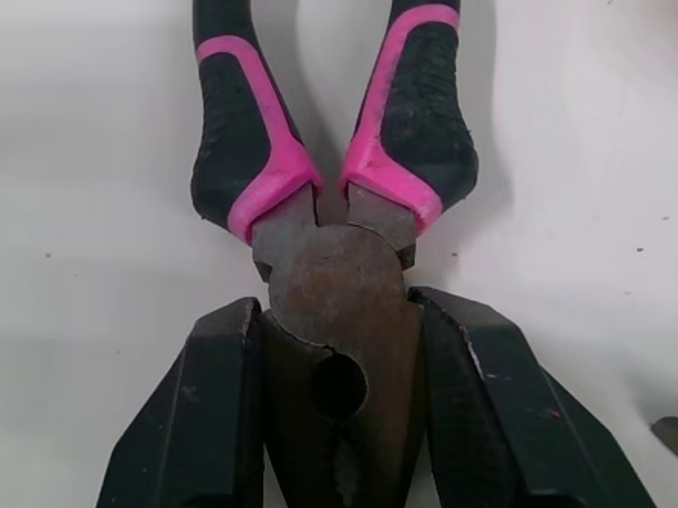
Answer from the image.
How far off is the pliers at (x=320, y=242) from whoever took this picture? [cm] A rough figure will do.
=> 9 cm, roughly.
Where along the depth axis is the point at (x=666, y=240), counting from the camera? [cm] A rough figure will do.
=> It's 11 cm away.
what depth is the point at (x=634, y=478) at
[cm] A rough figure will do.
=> 6 cm, roughly.
